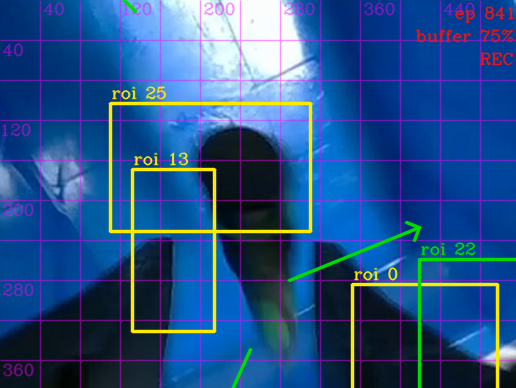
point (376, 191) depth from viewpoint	28.2 cm.
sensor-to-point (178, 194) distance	25.9 cm.
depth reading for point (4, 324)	15.9 cm.
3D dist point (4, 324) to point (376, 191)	16.8 cm.
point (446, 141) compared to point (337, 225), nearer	Point (446, 141).
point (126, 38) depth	23.1 cm.
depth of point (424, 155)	24.3 cm.
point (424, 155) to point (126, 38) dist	11.3 cm.
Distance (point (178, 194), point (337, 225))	6.9 cm.
